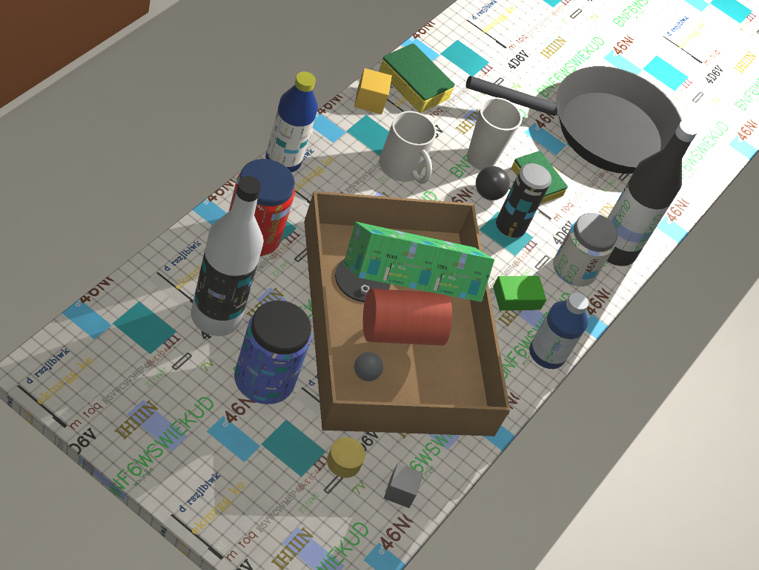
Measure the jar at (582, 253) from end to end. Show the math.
Actual span ≈ 12.1 cm
Edge pixels: (567, 282), (604, 216)
Apparent span = sqrt((604 - 567)^2 + (282 - 216)^2) = 76 px
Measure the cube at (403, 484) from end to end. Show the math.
Actual span ≈ 5.2 cm
Edge pixels: (396, 503), (410, 468)
Apparent span = sqrt((410 - 396)^2 + (503 - 468)^2) = 38 px
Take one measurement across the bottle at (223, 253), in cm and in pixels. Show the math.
Actual span ≈ 7.3 cm
Edge pixels: (205, 249), (257, 262)
Apparent span = sqrt((257 - 205)^2 + (262 - 249)^2) = 54 px
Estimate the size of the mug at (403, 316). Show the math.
Actual span ≈ 13.1 cm
Edge pixels: (363, 314), (452, 319)
Apparent span = sqrt((452 - 363)^2 + (319 - 314)^2) = 89 px
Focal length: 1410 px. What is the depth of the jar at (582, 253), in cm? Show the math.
Depth = focal length * actual span / apparent span = 1410 * 12.1 / 76 = 224.5 cm
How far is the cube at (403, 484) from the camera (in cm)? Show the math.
Depth = focal length * actual span / apparent span = 1410 * 5.2 / 38 = 192.9 cm
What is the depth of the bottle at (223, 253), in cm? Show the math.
Depth = focal length * actual span / apparent span = 1410 * 7.3 / 54 = 190.6 cm
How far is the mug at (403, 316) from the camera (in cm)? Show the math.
Depth = focal length * actual span / apparent span = 1410 * 13.1 / 89 = 207.5 cm
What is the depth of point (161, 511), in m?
1.879
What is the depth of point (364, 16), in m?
3.592
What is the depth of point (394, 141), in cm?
227.6
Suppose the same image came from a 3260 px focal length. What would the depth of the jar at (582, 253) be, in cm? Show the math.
Depth = focal length * actual span / apparent span = 3260 * 12.1 / 76 = 519.0 cm
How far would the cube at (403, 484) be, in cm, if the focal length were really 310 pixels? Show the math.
Depth = focal length * actual span / apparent span = 310 * 5.2 / 38 = 42.4 cm
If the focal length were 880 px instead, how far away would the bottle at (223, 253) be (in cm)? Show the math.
Depth = focal length * actual span / apparent span = 880 * 7.3 / 54 = 119.0 cm
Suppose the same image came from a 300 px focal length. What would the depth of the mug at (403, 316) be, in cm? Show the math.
Depth = focal length * actual span / apparent span = 300 * 13.1 / 89 = 44.2 cm
